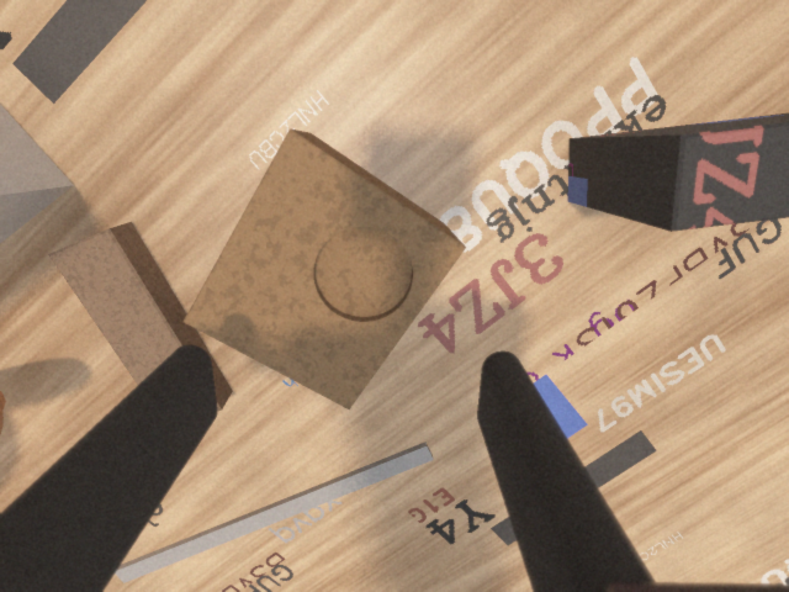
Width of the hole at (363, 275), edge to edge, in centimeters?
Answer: 3 centimeters
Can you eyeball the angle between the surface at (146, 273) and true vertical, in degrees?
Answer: 1 degree
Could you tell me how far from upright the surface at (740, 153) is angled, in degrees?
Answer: 90 degrees
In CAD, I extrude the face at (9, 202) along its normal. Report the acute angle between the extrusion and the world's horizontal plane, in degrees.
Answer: 0 degrees
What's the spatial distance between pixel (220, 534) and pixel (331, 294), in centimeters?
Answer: 15 centimeters
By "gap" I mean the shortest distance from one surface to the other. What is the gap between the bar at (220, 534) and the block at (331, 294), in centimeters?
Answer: 6 centimeters
